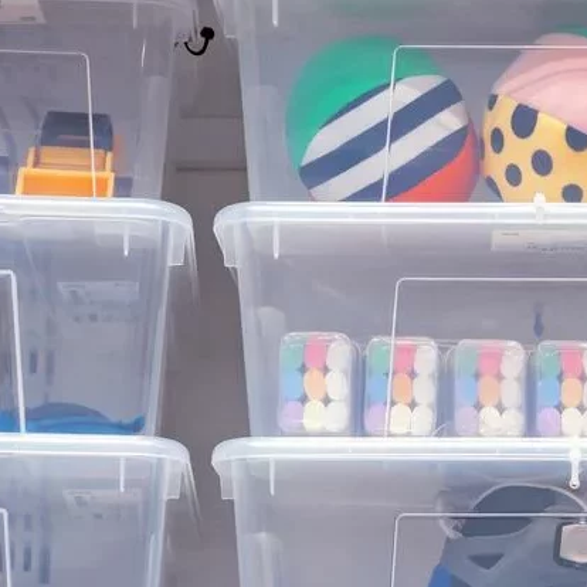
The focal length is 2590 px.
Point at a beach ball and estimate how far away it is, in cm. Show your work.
Location: (379, 125)
Edge pixels: (289, 90), (477, 166)
Span in pixels = sqrt((477 - 289)**2 + (166 - 90)**2) = 203 px
Physical span ~ 12.0 cm
Depth = focal length * physical span / span in pixels = 2590 * 12.0 / 203 = 153.1 cm
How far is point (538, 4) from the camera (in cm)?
156.6
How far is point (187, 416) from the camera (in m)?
1.746
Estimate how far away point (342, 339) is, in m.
1.520
